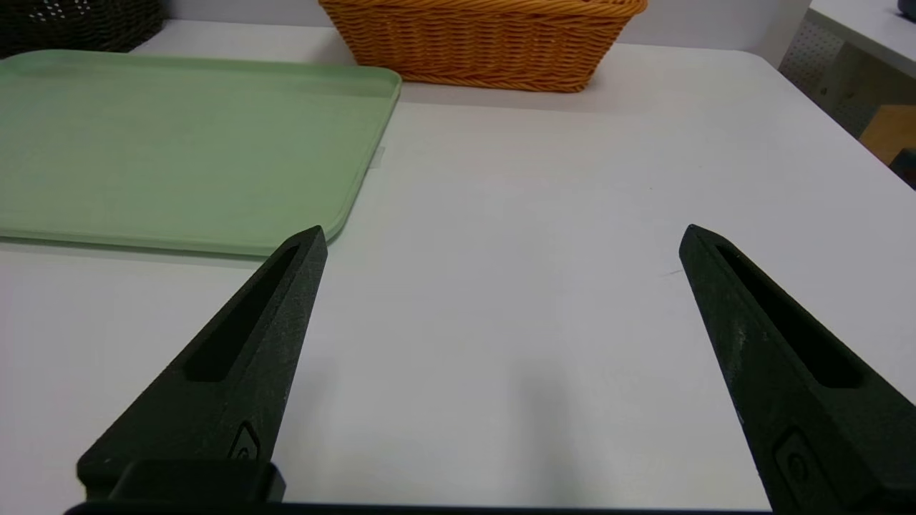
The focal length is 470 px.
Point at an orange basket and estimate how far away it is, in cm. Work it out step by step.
Position in the image: (529, 45)
Endpoints: (348, 46), (610, 46)
Size in the image = 610 - 348 = 262 px
True size: about 23.5 cm
Distance = focal length * true size / size in the image = 470 * 23.5 / 262 = 42.2 cm
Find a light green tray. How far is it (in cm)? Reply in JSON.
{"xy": [179, 154], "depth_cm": 34.0}
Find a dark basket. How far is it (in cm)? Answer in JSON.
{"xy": [106, 26], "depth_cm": 46.1}
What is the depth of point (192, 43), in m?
0.519
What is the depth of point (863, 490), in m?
0.060
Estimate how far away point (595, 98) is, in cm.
44.1
